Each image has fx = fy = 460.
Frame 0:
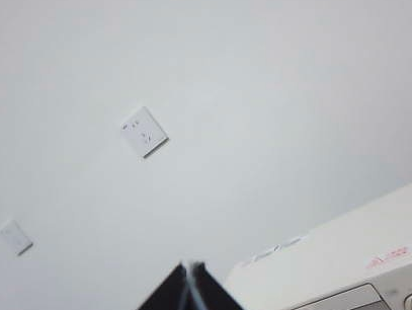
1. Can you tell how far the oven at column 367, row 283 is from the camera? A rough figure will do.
About 19 inches.
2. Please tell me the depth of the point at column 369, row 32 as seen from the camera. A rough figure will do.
About 30 inches.
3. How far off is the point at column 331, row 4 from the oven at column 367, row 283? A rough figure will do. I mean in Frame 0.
About 19 inches.
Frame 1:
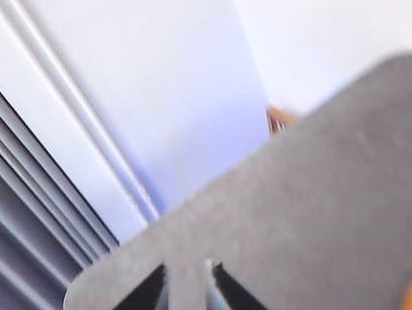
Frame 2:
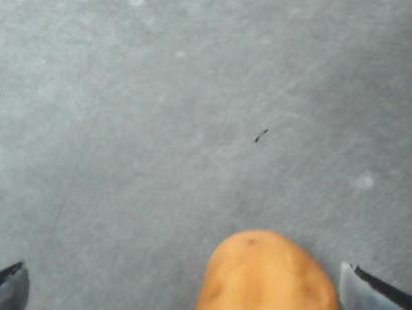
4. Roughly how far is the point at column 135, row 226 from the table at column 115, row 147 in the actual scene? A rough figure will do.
About 3 inches.
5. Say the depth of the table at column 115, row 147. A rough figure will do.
About 13 inches.
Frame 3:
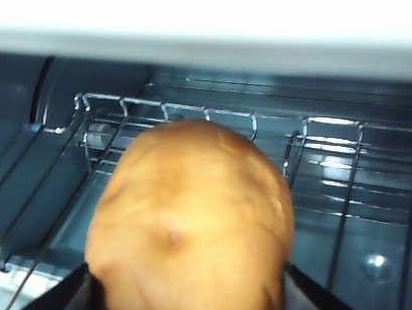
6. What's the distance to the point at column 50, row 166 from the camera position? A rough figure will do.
About 10 inches.
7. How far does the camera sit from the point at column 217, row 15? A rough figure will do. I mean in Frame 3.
About 3 inches.
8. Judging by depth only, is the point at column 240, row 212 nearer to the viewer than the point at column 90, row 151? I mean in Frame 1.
Yes.
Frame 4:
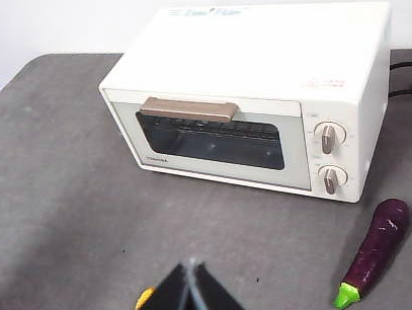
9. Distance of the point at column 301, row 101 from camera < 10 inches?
No.
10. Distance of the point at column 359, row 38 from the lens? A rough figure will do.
About 23 inches.
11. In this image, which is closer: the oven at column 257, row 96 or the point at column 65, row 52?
The oven at column 257, row 96.
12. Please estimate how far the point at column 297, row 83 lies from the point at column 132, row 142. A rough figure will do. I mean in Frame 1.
About 21 inches.
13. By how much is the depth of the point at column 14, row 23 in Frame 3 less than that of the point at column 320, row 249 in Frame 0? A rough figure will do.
22 inches.
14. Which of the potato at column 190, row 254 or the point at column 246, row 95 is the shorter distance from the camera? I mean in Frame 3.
The potato at column 190, row 254.
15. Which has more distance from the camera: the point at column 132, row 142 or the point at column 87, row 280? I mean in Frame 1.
The point at column 132, row 142.
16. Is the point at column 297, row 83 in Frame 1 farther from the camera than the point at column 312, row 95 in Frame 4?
Yes.
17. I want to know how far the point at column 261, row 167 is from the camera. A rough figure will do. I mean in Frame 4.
About 26 inches.
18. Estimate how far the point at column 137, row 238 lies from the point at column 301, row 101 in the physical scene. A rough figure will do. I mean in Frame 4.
About 13 inches.
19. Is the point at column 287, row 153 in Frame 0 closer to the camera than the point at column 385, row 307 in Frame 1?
No.
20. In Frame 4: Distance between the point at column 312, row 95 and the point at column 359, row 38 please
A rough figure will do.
About 5 inches.
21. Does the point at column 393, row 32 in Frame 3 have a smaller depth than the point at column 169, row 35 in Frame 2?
Yes.
